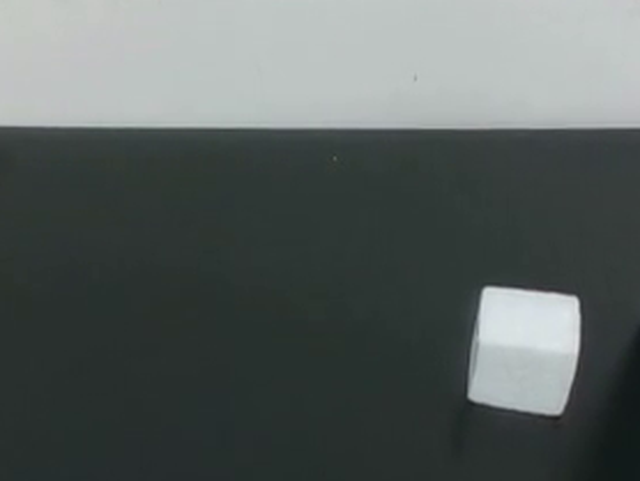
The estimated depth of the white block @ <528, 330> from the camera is 48 cm.
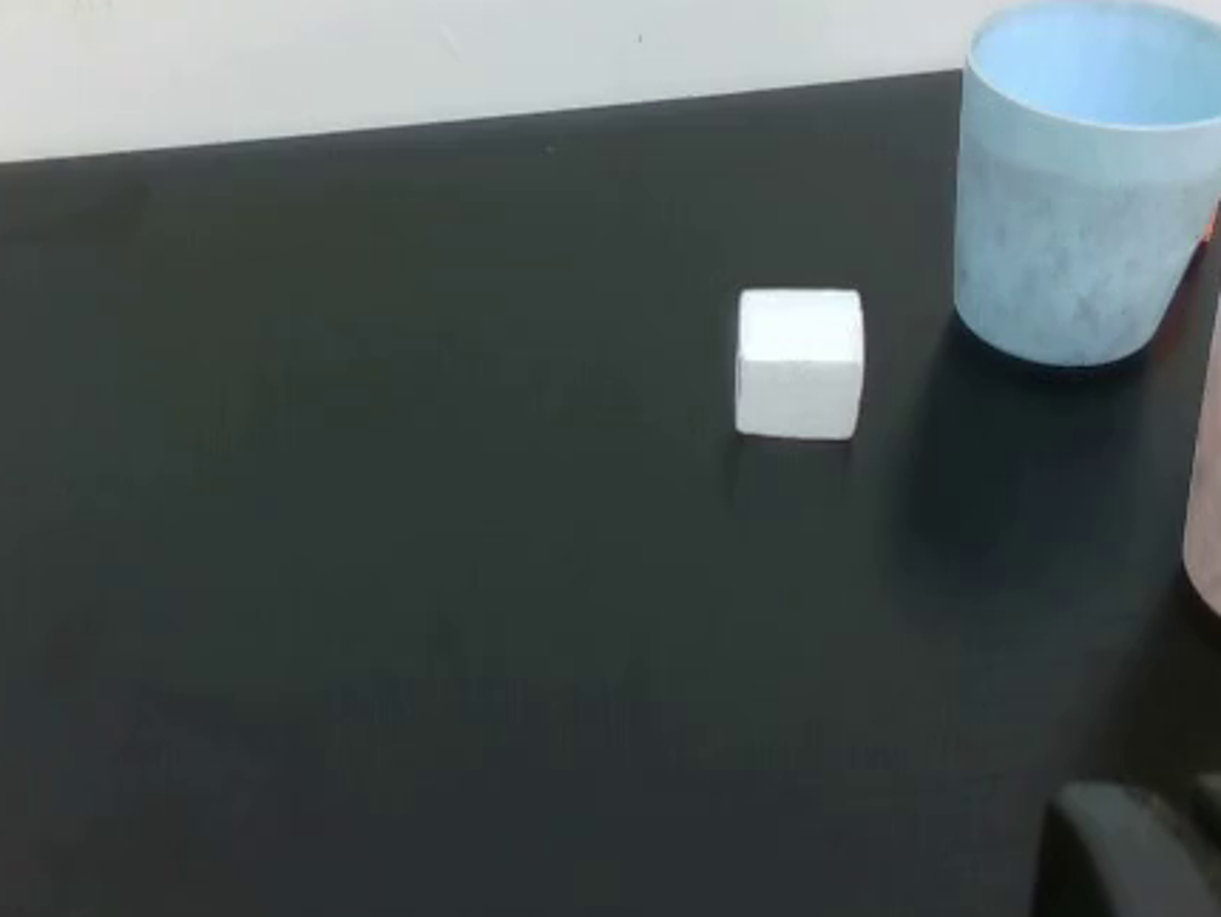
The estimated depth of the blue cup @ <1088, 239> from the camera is 48 cm.
